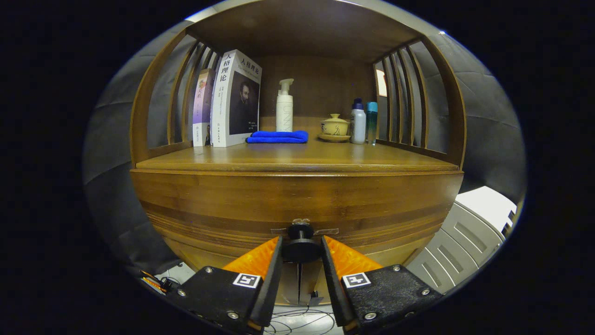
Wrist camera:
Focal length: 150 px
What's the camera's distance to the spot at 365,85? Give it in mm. 423
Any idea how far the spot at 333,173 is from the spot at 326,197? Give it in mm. 27
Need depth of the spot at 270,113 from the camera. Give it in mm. 455
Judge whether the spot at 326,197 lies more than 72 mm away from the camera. Yes
